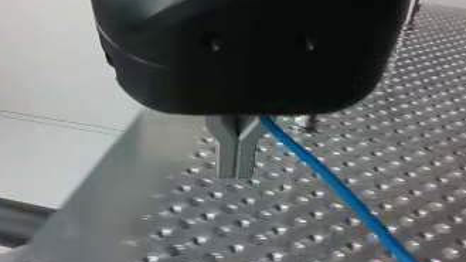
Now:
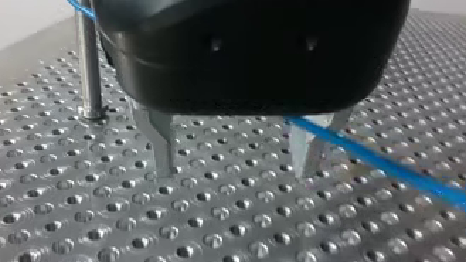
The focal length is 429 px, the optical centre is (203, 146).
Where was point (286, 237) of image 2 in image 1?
out of view
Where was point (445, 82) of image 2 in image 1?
out of view
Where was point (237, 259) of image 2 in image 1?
out of view
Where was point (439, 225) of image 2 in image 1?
out of view
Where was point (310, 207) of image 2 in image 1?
out of view
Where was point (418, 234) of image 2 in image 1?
out of view
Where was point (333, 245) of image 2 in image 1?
out of view
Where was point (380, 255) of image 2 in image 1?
out of view
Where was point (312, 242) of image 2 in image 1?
out of view
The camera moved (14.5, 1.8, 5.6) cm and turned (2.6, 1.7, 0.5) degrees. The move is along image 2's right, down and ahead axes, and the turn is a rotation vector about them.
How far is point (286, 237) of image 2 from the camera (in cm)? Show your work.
In image 1: out of view, so can't triangulate
Estimated depth ≈ 19.6 cm
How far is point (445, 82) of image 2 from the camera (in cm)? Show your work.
In image 1: out of view, so can't triangulate
Estimated depth ≈ 38.4 cm
